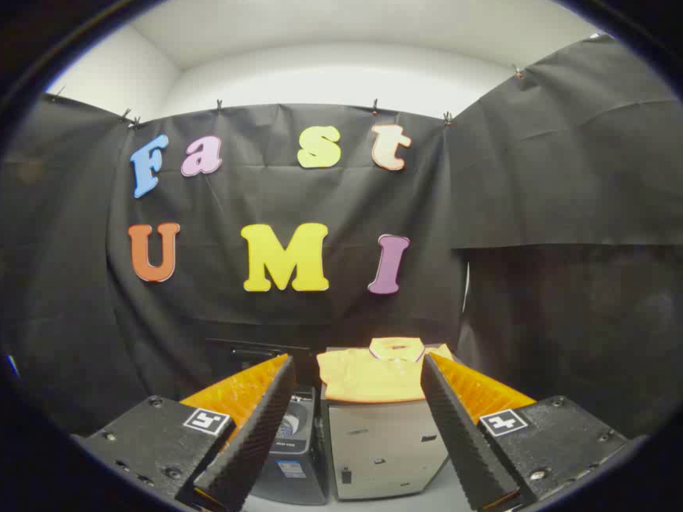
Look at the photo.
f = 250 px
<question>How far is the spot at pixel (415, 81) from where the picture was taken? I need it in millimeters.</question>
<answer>1112 mm</answer>
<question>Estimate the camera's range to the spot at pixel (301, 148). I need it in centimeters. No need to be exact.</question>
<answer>103 cm</answer>
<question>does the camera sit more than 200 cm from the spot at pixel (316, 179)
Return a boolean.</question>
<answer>False</answer>
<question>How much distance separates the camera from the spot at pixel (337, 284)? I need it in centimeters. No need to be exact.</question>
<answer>106 cm</answer>
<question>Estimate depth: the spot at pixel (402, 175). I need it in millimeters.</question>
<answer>1111 mm</answer>
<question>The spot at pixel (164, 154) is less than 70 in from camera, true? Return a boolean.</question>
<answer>True</answer>
